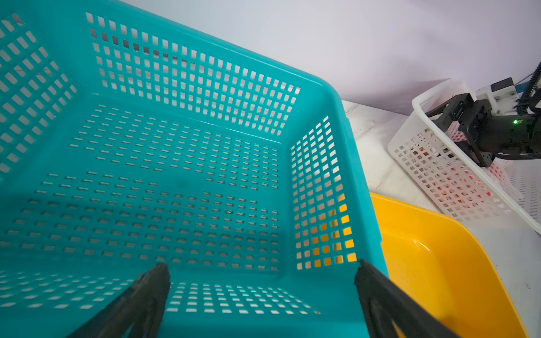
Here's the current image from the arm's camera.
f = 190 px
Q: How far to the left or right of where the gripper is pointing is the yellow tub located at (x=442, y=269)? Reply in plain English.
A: I need to move sideways to line up with the yellow tub, and the move is 271 mm right.
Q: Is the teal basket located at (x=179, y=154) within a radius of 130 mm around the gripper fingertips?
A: no
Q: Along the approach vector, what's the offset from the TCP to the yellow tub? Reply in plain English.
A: Looking down the gripper's axis, the fingertips are behind the yellow tub by 130 mm.
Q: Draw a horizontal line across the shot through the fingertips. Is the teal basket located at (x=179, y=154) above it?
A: Yes.
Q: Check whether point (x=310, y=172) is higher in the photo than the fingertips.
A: Yes.
